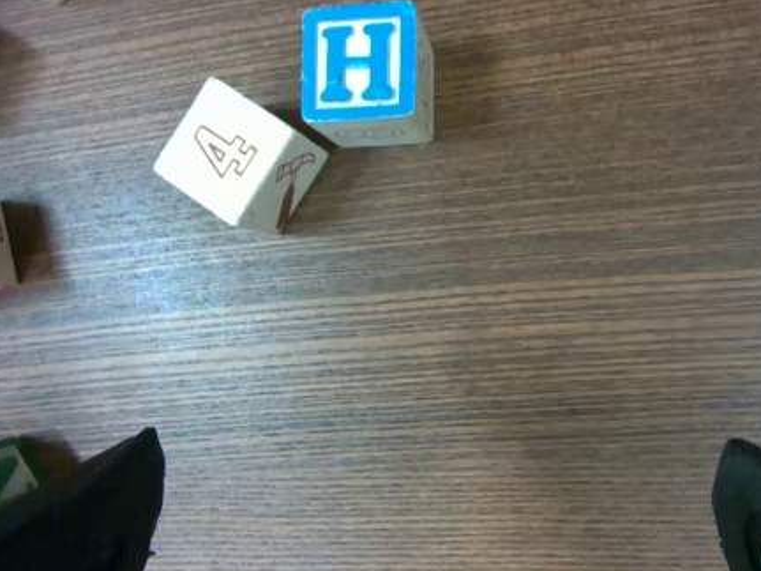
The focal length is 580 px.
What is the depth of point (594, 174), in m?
0.167
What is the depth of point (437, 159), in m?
0.174
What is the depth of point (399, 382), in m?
0.172
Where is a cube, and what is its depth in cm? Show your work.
Position in the image: (368, 48)
Opposite edges: (367, 4), (367, 145)
Size in pixels = 145 − 4 = 141 px
Physical size ≈ 3.8 cm
Depth = focal length × physical size ÷ size in pixels = 580 × 3.8 ÷ 141 = 15.6 cm
